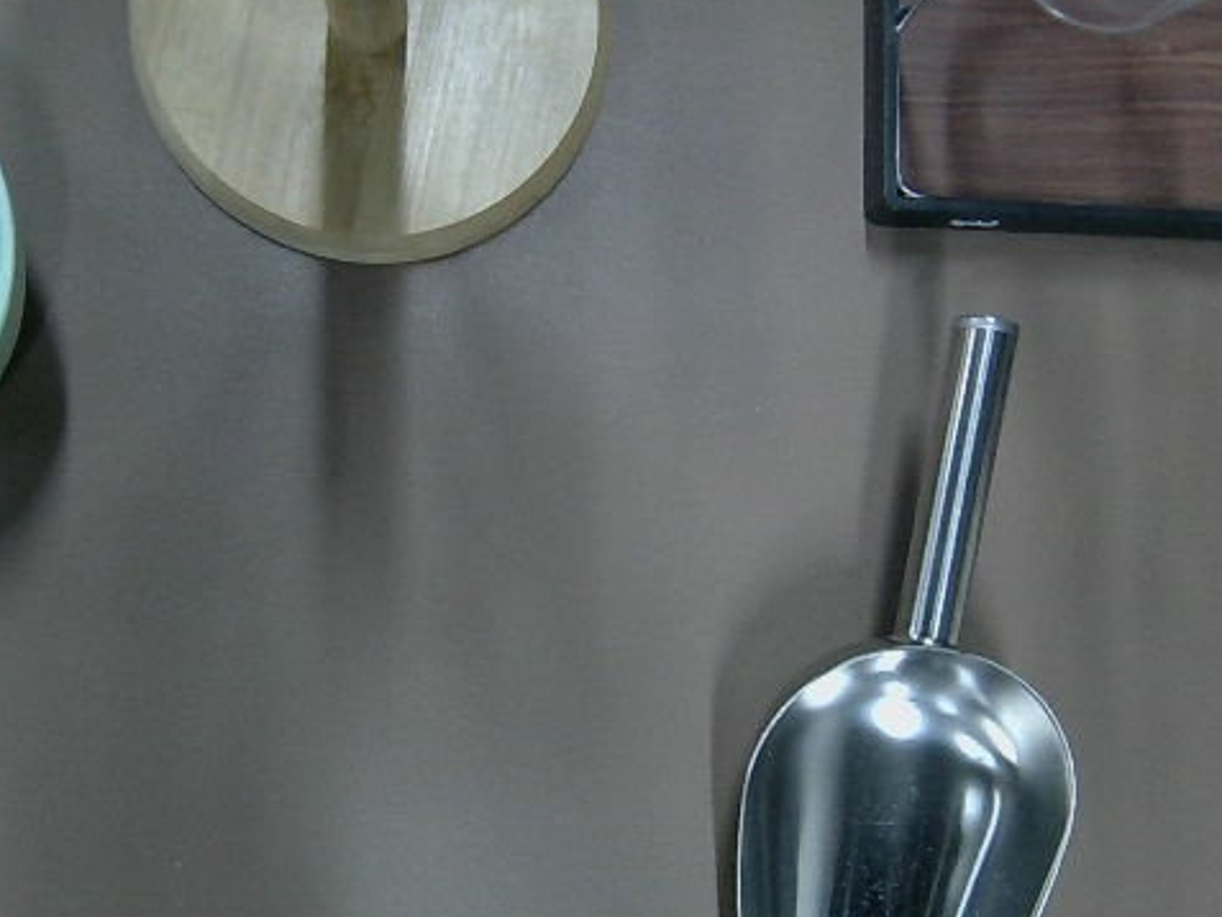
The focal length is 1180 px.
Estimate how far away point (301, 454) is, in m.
0.370
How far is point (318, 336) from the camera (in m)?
0.372
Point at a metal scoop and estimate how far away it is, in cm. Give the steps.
Position in the image: (905, 810)
Edges: (819, 679), (1071, 763)
Size in pixels = √((1071 - 819)² + (763 - 679)²) = 266 px
Actual size ≈ 7.7 cm
Distance from the camera = focal length · actual size / size in pixels = 1180 · 7.7 / 266 = 34.2 cm
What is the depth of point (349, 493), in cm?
37.0
